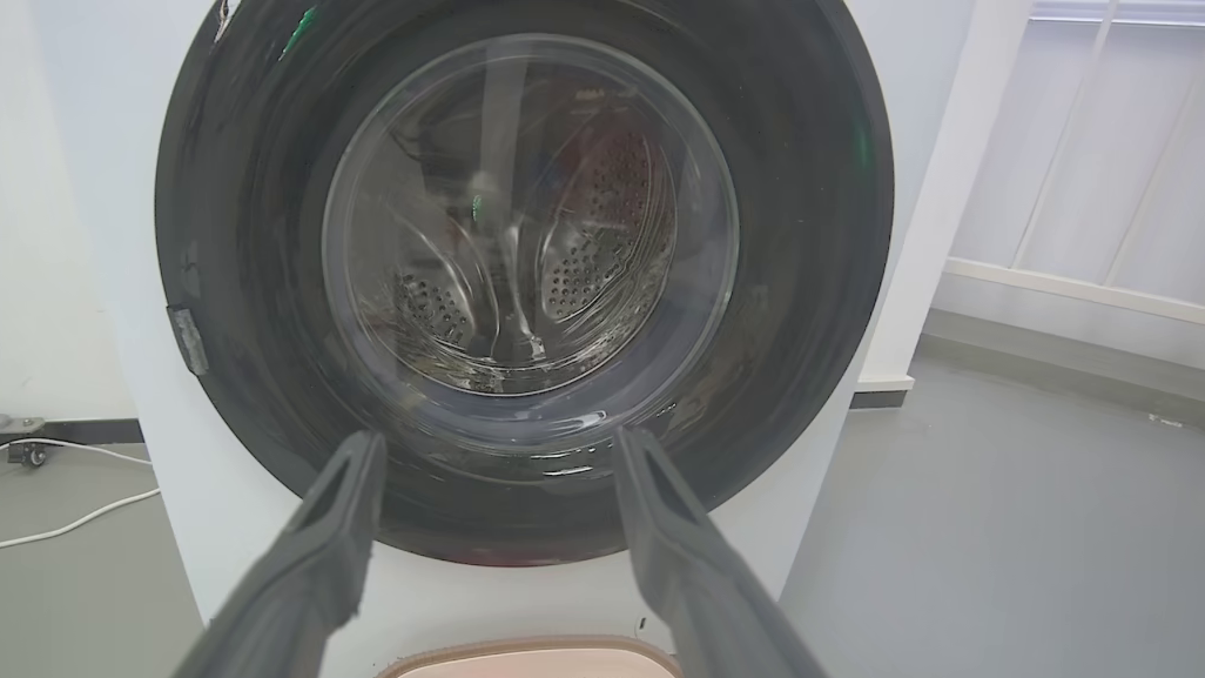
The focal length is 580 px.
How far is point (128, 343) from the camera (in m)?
0.41
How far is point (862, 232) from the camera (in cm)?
39.2
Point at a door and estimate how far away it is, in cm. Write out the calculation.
Position in the image: (248, 234)
Edges: (163, 283), (877, 283)
Span in pixels = 877 − 163 = 714 px
Physical span ≈ 48.9 cm
Depth = focal length × physical span ÷ span in pixels = 580 × 48.9 ÷ 714 = 39.7 cm
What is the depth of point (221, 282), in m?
0.37
